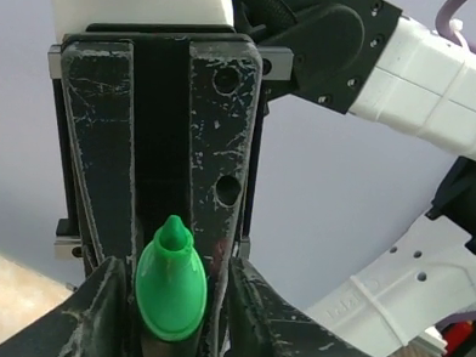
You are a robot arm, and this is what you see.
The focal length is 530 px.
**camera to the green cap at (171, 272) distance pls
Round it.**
Approximately 11 cm.

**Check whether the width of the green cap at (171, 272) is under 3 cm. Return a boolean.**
true

